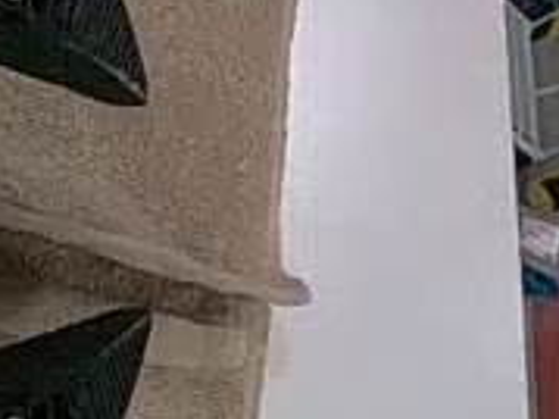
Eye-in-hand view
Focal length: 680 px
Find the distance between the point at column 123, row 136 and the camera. 26.5 centimetres
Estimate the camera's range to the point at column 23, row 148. 23.7 centimetres
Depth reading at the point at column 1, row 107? 23.7 centimetres
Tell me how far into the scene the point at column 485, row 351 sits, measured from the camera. 39.3 centimetres
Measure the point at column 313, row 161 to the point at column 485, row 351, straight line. 16.2 centimetres
